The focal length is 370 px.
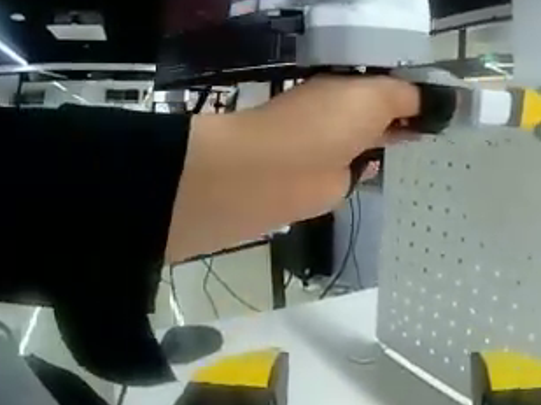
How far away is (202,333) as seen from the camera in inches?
20.72

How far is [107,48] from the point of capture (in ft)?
16.151

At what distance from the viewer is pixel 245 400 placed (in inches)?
3.40

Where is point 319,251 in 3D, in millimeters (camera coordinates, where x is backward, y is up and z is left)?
(-2703, -362, -355)

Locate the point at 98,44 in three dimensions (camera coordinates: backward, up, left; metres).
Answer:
(-4.860, 2.244, 2.764)

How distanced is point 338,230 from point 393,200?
7.174ft

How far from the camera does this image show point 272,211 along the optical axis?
18.3 cm

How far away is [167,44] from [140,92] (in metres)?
5.621

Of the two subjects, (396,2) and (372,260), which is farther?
(372,260)

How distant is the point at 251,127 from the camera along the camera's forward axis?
17.1 centimetres

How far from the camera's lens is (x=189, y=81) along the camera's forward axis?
0.848 metres

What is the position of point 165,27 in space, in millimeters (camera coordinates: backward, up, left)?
(-891, 450, 307)

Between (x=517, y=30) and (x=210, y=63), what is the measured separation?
9.208 ft

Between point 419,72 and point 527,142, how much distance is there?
0.178 m

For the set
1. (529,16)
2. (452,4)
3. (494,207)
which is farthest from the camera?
(452,4)

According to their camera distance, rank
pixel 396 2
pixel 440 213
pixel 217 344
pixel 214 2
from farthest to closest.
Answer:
pixel 214 2, pixel 217 344, pixel 440 213, pixel 396 2

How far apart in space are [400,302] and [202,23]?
0.742m

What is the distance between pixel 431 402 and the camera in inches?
14.48

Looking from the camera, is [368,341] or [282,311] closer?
[368,341]

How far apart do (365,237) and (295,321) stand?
1968 millimetres

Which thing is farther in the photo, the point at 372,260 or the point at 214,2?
the point at 372,260

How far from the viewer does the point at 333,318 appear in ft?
2.001

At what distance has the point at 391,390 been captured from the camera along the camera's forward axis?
405mm
